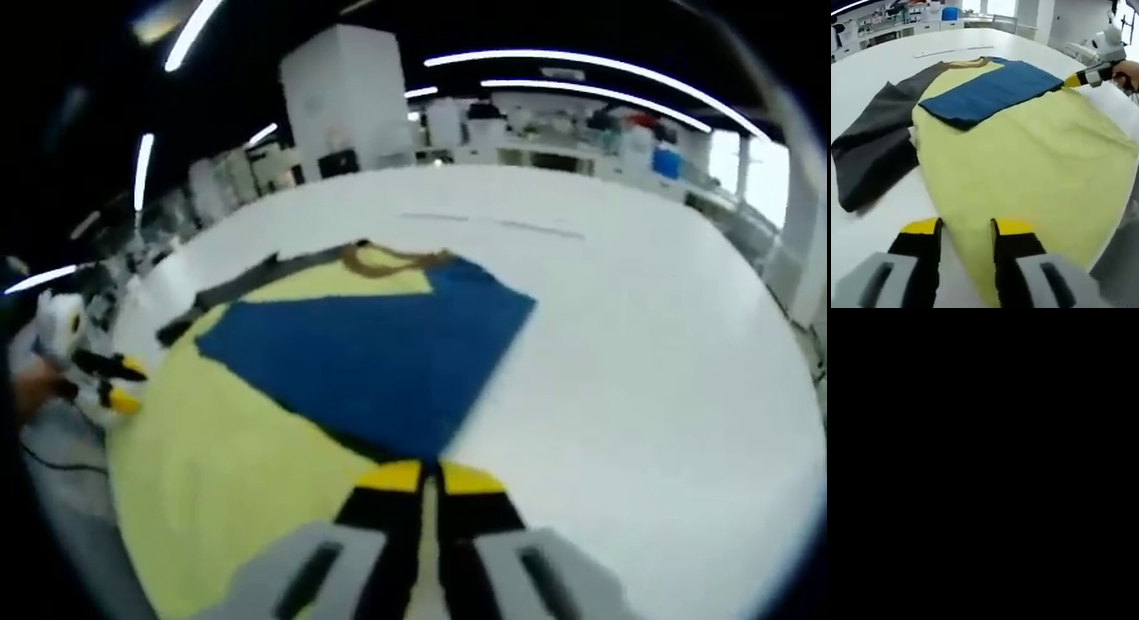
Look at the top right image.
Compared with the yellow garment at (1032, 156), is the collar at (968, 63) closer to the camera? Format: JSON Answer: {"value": false}
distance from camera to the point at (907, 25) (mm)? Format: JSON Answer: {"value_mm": 1573}
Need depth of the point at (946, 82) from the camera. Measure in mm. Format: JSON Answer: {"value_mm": 267}
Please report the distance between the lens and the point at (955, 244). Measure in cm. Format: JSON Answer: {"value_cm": 11.2}
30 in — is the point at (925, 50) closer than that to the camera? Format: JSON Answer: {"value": true}
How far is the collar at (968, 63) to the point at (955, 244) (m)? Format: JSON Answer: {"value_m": 0.367}
